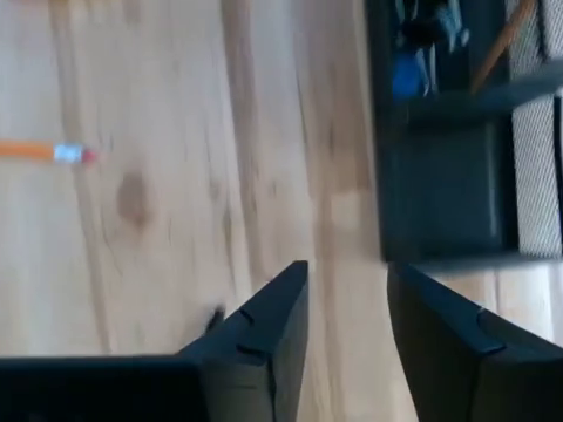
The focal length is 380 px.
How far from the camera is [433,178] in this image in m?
0.259

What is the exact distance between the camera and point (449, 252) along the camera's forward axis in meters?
0.261

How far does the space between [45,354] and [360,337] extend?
0.637 ft

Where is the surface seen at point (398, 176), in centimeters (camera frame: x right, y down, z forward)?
(8.1, -2.4, 25.7)

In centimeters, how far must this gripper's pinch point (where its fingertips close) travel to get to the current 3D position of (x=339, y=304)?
15.5

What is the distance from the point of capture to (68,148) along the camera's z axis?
235 mm

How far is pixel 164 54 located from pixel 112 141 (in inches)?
2.45

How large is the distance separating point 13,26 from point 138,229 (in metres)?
0.135

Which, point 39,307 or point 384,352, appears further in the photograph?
point 384,352

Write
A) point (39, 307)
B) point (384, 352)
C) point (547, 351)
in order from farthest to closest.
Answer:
point (384, 352) → point (39, 307) → point (547, 351)

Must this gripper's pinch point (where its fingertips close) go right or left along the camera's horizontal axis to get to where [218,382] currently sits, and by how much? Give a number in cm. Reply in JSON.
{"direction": "left", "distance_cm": 2.7}

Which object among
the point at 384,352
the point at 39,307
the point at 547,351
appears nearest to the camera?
the point at 547,351

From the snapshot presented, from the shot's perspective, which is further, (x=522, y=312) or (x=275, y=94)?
(x=522, y=312)

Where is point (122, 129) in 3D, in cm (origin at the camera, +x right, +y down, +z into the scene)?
(-9.5, -4.9, 24.0)

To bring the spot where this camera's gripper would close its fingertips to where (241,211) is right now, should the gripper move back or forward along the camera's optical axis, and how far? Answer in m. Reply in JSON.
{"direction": "forward", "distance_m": 0.140}

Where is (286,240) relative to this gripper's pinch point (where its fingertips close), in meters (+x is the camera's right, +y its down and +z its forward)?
(-0.017, 0.001, 0.143)

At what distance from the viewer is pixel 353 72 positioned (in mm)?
254

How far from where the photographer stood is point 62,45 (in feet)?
0.774

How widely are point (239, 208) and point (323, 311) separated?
88 millimetres

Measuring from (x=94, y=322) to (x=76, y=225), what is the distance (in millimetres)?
59

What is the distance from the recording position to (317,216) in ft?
0.827

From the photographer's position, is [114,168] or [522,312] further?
[522,312]

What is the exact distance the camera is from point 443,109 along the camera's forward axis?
25.0 centimetres

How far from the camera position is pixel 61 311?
0.237 meters

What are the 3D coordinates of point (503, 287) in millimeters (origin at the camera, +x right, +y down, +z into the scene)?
(166, 57, 267)

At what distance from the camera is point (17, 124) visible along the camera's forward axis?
23.4 cm

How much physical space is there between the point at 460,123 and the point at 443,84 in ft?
0.101
